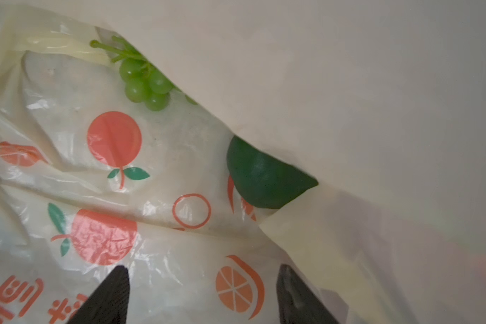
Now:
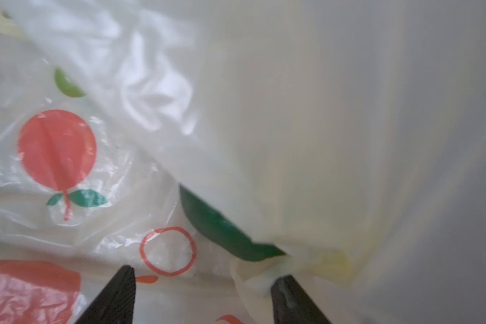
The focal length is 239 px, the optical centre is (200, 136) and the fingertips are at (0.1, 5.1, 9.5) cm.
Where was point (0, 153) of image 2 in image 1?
[75, 140]
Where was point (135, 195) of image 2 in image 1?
[169, 172]
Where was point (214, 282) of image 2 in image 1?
[223, 232]
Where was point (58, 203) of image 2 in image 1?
[115, 176]
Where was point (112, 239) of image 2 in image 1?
[153, 201]
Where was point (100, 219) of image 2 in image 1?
[144, 188]
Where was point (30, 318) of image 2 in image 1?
[105, 247]
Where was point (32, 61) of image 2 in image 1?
[97, 78]
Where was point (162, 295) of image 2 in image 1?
[188, 241]
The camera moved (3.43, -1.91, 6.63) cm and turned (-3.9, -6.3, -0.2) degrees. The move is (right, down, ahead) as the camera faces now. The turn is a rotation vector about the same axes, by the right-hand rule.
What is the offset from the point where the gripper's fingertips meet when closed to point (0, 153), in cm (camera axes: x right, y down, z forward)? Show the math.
Match in image 1: (75, 140)
Lens distortion: small
Without the rotation = (75, 140) rotated by (3.9, 6.3, 0.2) degrees = (107, 124)
Disparity in x = 107 - 0 = 107 px
Pixels from centre = 107 - 200 = -93 px
Depth = (focal length * move right - pixels from centre * move ahead) / disparity = (239 * 3.43 - (-93) * 6.63) / 107 = (819.77 - (-616.59)) / 107 = 1436.36 / 107 = 13.4 cm
Right of the camera = (x - centre x) * depth / focal length = (0 - 200) * 13.4 / 239 = -11.2 cm
Down from the camera = (y - centre y) * depth / focal length = (153 - 136) * 13.4 / 239 = 1.0 cm
Offset = (right, down, depth) - fingertips = (-11.2, 1.0, 13.4) - (0.1, 5.1, 9.5) = (-11.3, -4.1, 3.9) cm
Is that point where the fingertips would close? no
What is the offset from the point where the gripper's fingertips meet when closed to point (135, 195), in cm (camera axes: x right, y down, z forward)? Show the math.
Match in image 1: (169, 172)
Lens distortion: small
Without the rotation = (169, 172) rotated by (3.9, 6.3, 0.2) degrees = (196, 155)
Disparity in x = 196 - 135 = 61 px
Pixels from centre = 196 - 200 = -4 px
Depth = (focal length * move right - pixels from centre * move ahead) / disparity = (239 * 3.43 - (-4) * 6.63) / 61 = (819.77 - (-26.52)) / 61 = 846.29 / 61 = 13.9 cm
Right of the camera ~ -3.7 cm
Down from the camera ~ 3.2 cm
Offset = (right, down, depth) - fingertips = (-3.7, 3.2, 13.9) - (0.1, 5.1, 9.5) = (-3.8, -1.9, 4.4) cm
Is that point where the fingertips would close? no
